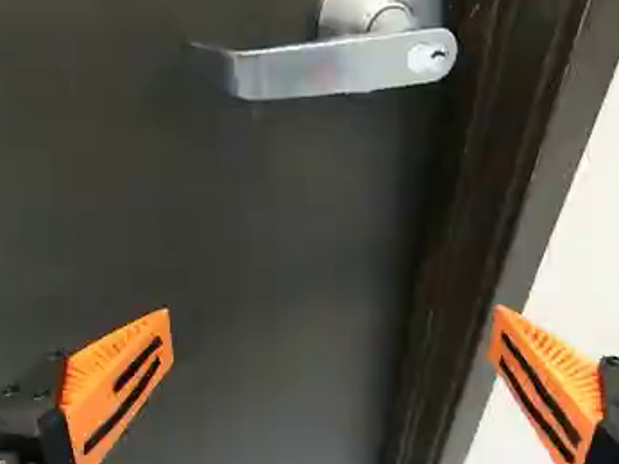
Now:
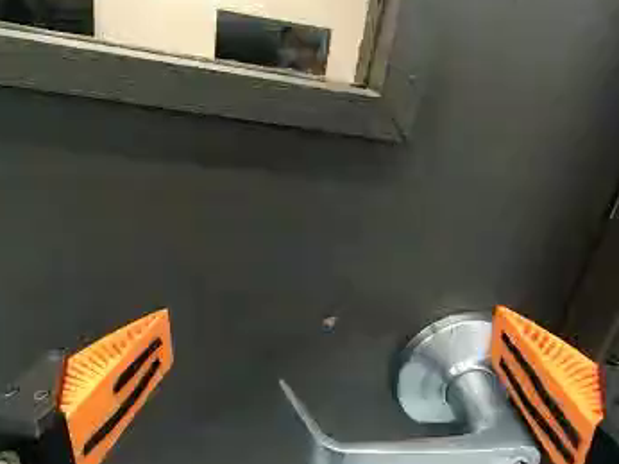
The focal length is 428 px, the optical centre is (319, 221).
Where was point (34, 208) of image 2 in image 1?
out of view
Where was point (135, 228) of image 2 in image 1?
out of view
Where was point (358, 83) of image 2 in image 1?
out of view
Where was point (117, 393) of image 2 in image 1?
on the gripper
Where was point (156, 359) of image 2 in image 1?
on the gripper
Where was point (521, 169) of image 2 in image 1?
out of view
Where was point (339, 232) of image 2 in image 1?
out of view
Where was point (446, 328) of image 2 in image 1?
out of view
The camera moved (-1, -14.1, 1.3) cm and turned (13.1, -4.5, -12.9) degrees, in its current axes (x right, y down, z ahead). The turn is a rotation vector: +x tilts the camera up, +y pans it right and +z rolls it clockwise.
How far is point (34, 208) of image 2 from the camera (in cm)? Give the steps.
Match in image 1: out of view, so can't triangulate
Depth ≈ 19.7 cm
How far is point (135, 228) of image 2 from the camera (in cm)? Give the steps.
Match in image 1: out of view, so can't triangulate
Depth ≈ 20.8 cm
